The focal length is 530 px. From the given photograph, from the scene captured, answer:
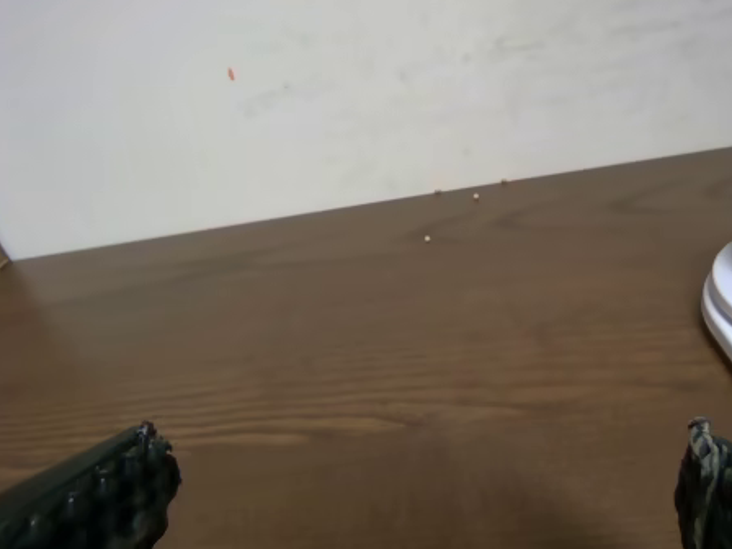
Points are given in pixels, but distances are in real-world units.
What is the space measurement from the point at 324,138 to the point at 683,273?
0.387 meters

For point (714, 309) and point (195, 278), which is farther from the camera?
point (195, 278)

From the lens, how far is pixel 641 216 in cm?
46.1

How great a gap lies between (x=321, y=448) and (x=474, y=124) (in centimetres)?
39.1

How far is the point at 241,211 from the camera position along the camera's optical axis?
649mm

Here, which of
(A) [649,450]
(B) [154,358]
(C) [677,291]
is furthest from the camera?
(B) [154,358]

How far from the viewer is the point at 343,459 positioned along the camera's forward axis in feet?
1.014

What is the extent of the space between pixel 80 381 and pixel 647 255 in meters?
0.464

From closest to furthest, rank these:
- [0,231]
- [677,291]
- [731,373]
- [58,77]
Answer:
[731,373] → [677,291] → [58,77] → [0,231]

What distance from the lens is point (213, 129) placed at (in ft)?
1.971

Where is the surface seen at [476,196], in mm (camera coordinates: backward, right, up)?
(-573, 122, 85)

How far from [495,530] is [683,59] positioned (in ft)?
1.673

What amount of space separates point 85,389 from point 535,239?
0.389 metres

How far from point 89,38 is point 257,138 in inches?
7.24

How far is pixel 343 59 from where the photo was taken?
0.549 meters

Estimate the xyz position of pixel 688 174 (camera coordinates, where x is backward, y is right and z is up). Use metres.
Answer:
(-0.512, 0.334, 0.105)

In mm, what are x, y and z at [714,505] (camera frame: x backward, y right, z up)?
(-79, 57, -38)

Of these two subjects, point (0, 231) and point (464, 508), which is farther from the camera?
point (0, 231)

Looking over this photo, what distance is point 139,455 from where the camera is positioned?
93mm

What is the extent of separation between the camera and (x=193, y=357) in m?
0.439

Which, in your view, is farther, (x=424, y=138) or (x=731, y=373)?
(x=424, y=138)

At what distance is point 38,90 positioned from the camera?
0.598 m

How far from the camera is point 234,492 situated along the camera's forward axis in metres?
0.311
